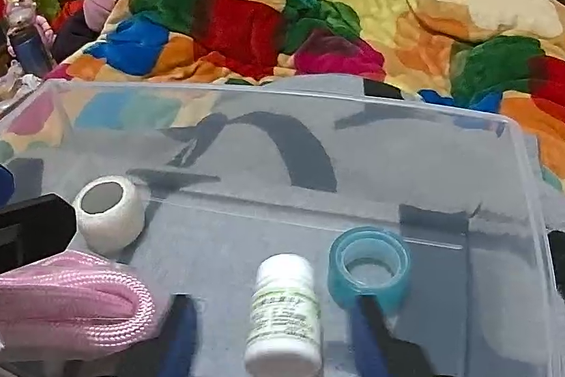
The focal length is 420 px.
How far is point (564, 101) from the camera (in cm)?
42.4
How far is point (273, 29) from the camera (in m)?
0.612
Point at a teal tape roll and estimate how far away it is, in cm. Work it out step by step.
Position in the image: (367, 261)
Opposite edges: (329, 263), (409, 274)
Apparent size = √((409 − 329)² + (274 − 263)²) = 81 px
Real size ≈ 3.6 cm
Depth = focal length × real size ÷ apparent size = 420 × 3.6 ÷ 81 = 18.7 cm
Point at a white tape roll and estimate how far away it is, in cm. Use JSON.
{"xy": [109, 208], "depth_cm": 22.5}
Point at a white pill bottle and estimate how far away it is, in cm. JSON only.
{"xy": [284, 353], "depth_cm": 14.2}
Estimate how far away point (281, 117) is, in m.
0.193
